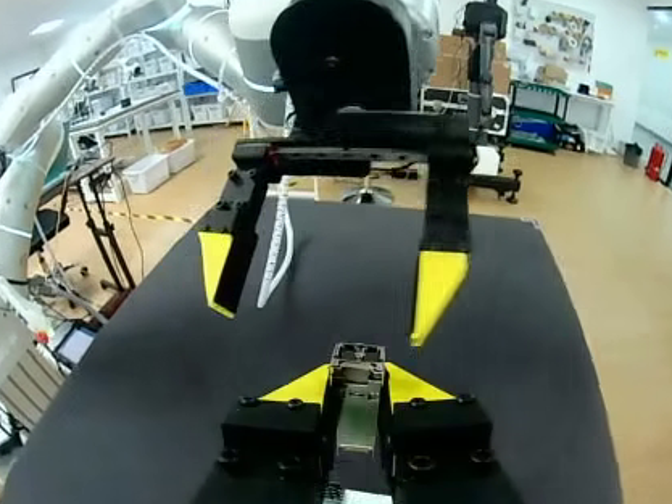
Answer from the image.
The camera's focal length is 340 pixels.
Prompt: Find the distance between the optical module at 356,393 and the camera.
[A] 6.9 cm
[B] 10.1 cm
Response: B

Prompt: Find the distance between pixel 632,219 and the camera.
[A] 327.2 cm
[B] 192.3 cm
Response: B

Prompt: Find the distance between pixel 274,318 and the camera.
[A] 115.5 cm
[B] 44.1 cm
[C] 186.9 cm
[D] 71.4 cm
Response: B

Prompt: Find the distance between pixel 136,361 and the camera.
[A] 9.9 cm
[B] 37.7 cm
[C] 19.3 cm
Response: B

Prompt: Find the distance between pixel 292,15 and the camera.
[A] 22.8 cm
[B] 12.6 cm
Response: B

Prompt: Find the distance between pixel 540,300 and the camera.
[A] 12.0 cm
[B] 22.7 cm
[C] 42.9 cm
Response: C

